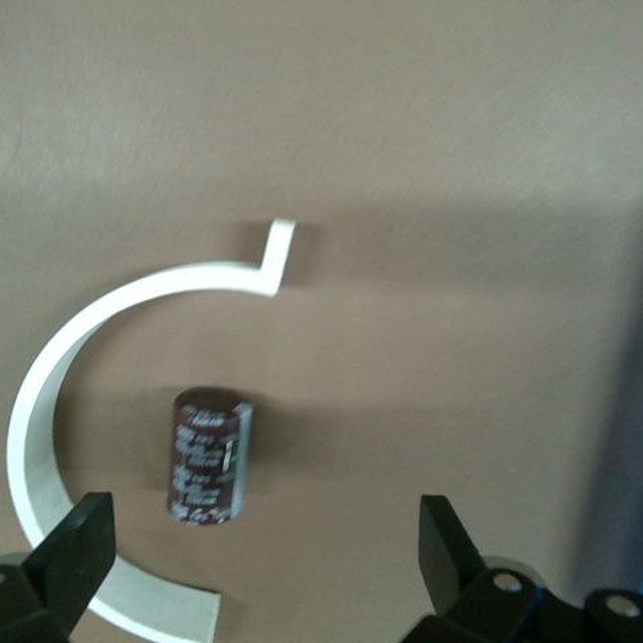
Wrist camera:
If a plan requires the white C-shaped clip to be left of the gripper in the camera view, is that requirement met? yes
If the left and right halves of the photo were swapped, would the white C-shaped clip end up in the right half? yes
